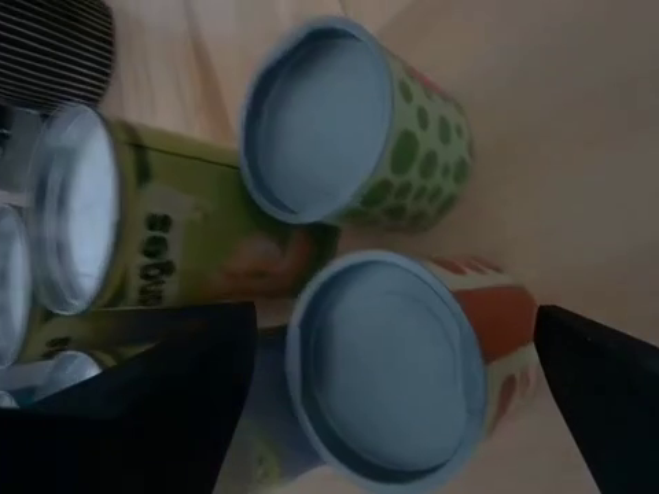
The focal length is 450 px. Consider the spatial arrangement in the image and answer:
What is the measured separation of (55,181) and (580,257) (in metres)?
0.191

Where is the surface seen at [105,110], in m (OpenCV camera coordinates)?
(-0.227, -0.139, 0.471)

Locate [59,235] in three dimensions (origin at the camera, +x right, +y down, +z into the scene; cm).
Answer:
(-9.9, -0.4, 17.1)

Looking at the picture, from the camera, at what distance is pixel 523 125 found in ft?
0.512

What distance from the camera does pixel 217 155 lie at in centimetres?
17.1

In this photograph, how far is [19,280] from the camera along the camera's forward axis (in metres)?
0.195

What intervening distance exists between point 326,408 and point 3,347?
146mm

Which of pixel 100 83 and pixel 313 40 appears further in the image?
pixel 100 83

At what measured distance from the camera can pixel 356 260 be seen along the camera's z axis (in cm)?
13.1

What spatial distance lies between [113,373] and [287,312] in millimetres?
155

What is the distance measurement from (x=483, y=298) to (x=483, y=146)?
7.0cm

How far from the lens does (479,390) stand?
10.4 cm

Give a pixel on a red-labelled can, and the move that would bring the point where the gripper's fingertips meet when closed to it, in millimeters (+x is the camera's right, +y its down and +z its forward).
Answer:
(385, 365), offset (-3, 14, 18)

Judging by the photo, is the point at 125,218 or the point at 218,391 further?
the point at 125,218

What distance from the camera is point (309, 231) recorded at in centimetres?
19.2

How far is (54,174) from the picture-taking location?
0.175 m

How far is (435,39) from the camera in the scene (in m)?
0.180

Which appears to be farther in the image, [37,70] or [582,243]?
[37,70]
